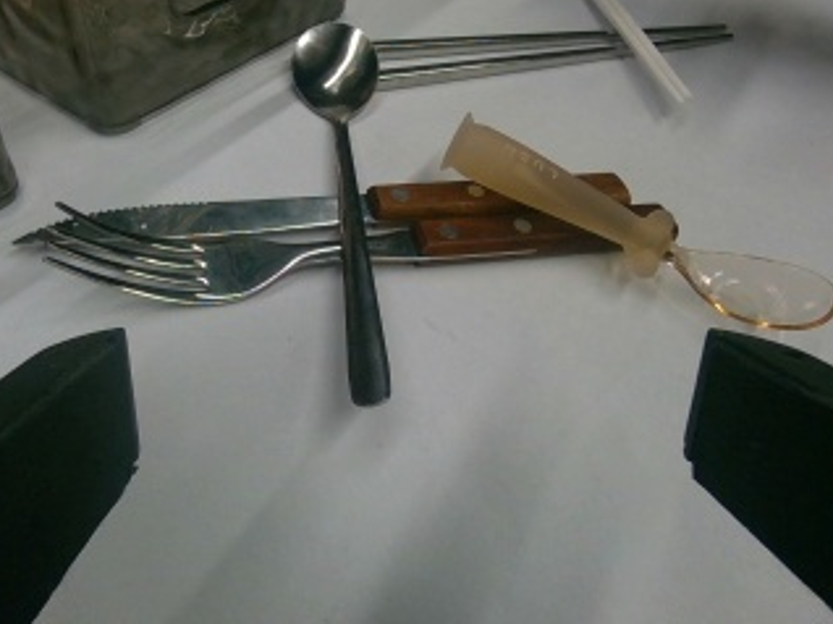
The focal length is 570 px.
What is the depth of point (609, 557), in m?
0.14
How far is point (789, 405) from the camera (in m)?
0.07
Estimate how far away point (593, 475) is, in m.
0.15
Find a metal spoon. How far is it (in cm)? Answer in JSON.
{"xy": [352, 203], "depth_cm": 18.6}
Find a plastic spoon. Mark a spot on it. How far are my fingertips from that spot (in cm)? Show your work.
Where the fingertips would meet: at (407, 347), depth ≈ 11.4 cm
Plastic spoon: at (643, 237), depth ≈ 18.3 cm
Forward = object depth − fingertip depth = 18.3 − 11.4 = 6.9 cm
Right of the fingertips ≈ 8.2 cm
Down from the fingertips ≈ -3.1 cm
Total distance = √(forward² + right² + down²) = √(6.9² + 8.2² + (-3.1)²) = 11.2 cm
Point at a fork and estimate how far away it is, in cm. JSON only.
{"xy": [197, 263], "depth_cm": 16.8}
